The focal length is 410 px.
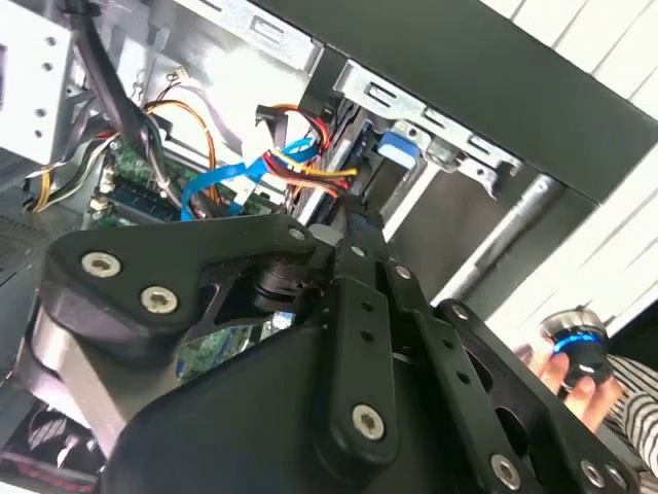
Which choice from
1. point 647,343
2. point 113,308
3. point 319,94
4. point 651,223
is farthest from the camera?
point 647,343

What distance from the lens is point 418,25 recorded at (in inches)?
5.42

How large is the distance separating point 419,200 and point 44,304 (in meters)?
0.314

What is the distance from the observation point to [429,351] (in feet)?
0.295

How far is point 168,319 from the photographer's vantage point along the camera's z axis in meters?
0.067

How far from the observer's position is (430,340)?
9.3cm

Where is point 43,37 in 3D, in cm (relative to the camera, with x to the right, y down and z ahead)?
(-10.8, -7.9, 15.4)

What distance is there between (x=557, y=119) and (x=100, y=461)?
1.335 ft

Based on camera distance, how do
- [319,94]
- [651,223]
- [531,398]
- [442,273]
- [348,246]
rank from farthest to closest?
[651,223]
[442,273]
[319,94]
[348,246]
[531,398]

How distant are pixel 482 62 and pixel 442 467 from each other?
5.15 inches

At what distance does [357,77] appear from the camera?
0.151m

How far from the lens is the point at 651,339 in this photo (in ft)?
2.143

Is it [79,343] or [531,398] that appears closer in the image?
[79,343]

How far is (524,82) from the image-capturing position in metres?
0.146

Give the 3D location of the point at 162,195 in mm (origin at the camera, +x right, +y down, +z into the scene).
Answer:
(-135, -41, 335)

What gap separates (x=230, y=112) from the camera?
32.4 centimetres

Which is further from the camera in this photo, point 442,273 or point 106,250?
point 442,273

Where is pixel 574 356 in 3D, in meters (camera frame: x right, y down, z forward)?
(0.240, 0.108, 0.392)

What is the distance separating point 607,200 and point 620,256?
274 millimetres

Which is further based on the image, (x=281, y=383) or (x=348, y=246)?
(x=348, y=246)

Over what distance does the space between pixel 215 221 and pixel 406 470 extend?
67mm

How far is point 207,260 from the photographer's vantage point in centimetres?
8.5

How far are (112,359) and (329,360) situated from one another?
0.036 meters
